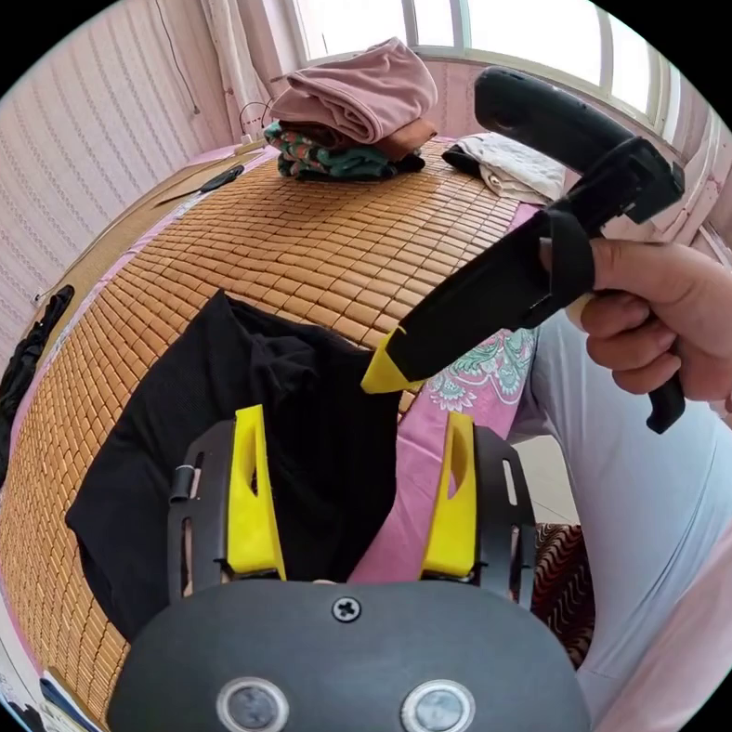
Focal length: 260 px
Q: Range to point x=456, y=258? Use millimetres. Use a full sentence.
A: From the viewpoint of this photo, point x=456, y=258 is 354 millimetres away.
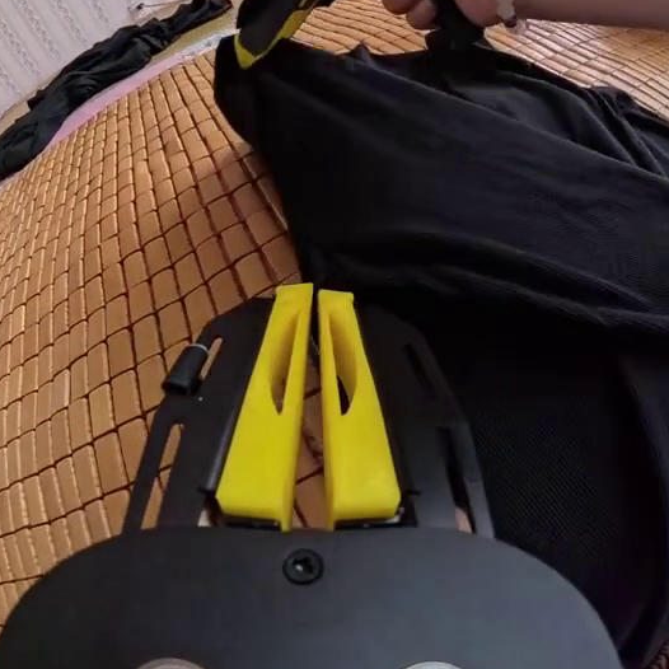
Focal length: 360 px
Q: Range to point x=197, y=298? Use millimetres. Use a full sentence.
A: From the viewpoint of this photo, point x=197, y=298 is 265 millimetres away.
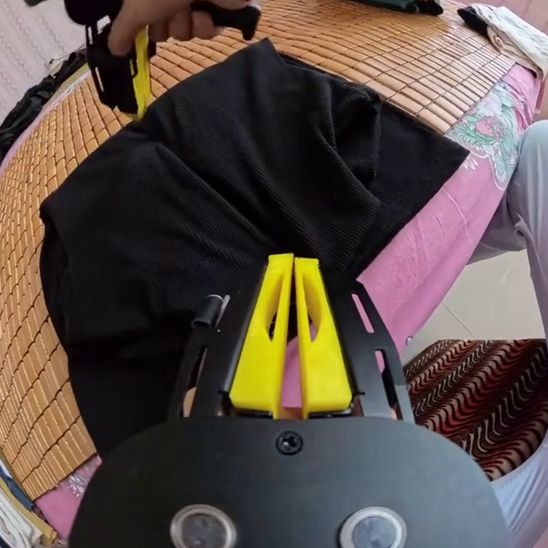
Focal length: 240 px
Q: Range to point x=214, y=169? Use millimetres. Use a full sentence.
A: From the viewpoint of this photo, point x=214, y=169 is 198 millimetres away.
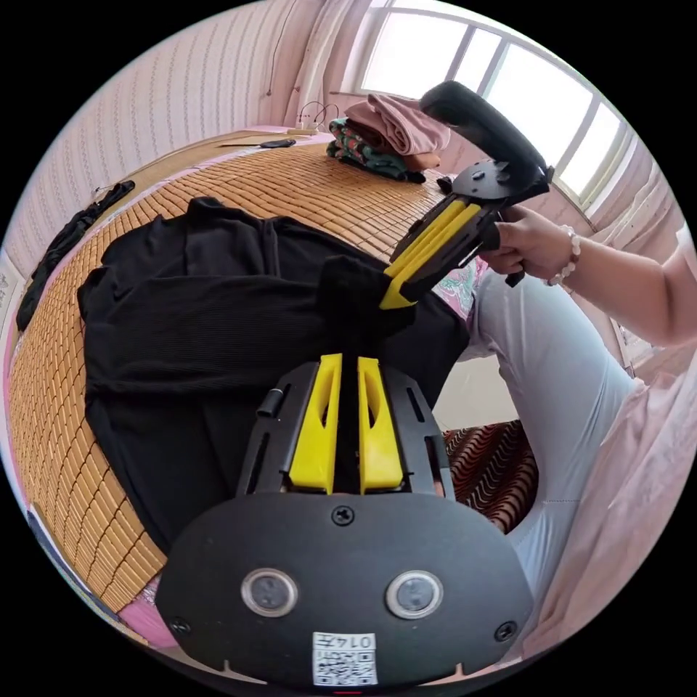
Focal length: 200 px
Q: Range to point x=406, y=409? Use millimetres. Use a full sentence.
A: From the viewpoint of this photo, point x=406, y=409 is 86 millimetres away.
